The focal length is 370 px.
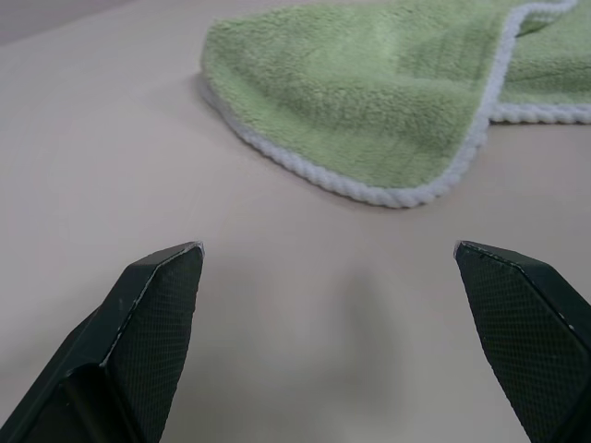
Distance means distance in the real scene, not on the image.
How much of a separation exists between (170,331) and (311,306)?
3.05 inches

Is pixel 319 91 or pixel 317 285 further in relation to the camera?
pixel 319 91

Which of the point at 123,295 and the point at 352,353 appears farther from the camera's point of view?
the point at 352,353

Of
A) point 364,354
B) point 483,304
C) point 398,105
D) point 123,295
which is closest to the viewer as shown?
point 123,295

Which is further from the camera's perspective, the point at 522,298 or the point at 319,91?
the point at 319,91

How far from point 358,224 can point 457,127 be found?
78 millimetres

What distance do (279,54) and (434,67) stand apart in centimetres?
9.9

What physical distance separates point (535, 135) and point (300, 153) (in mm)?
129

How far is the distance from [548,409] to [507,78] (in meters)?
0.215

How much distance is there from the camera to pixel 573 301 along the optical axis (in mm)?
65

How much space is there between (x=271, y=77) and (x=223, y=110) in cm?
3.8

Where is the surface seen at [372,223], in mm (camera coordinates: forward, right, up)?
(174, 36, 0)

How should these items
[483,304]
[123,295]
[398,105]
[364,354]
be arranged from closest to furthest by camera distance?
[123,295] < [483,304] < [364,354] < [398,105]

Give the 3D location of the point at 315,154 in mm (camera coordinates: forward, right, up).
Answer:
(203, 11, 38)

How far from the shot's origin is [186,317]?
8.8 centimetres

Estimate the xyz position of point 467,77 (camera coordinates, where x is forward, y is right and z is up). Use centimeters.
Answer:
(21.5, 10.2, 8.7)

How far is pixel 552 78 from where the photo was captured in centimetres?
21.4

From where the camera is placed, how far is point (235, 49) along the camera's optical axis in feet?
0.727

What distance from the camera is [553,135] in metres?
0.195

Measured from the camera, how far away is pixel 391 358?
126 millimetres

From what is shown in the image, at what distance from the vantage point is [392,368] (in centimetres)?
12.3

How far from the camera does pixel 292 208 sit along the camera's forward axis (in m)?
0.186

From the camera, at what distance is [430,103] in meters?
0.193
